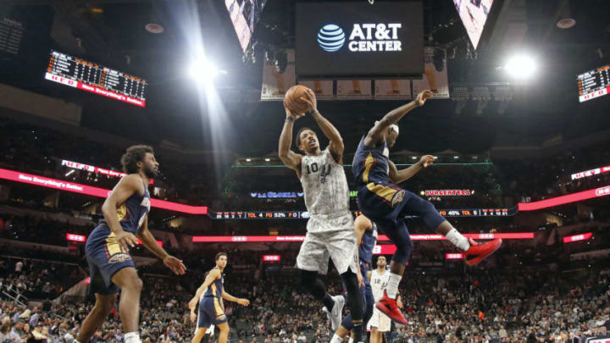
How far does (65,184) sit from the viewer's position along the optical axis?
23.9 metres

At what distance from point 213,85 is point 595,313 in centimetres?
1974

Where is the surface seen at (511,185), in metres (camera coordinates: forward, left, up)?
(30.80, -13.87, -0.97)

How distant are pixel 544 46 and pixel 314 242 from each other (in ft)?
52.9

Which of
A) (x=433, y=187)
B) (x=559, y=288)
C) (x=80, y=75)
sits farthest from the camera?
(x=433, y=187)

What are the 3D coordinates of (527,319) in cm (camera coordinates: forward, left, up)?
(2184, -1061, -707)

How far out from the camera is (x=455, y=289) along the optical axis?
27250 millimetres

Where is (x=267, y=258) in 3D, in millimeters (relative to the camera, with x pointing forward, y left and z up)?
(30031, 2472, -5722)

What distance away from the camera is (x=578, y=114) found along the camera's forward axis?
27266mm

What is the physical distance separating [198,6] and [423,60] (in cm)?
583

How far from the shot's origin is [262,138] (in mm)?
30875

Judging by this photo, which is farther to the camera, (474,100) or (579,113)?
(579,113)

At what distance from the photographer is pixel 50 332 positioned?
15070 millimetres

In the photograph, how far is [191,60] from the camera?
1928cm

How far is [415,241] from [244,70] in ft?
59.6

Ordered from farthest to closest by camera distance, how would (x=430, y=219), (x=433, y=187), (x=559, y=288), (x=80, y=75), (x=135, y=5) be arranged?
(x=433, y=187)
(x=559, y=288)
(x=80, y=75)
(x=135, y=5)
(x=430, y=219)

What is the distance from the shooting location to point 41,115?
25703mm

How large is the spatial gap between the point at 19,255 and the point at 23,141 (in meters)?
6.49

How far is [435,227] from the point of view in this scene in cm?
525

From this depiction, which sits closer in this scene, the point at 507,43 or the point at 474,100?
the point at 507,43

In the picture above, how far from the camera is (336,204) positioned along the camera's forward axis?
16.2ft

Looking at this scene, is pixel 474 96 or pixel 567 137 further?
pixel 567 137

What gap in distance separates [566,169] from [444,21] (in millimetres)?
16082
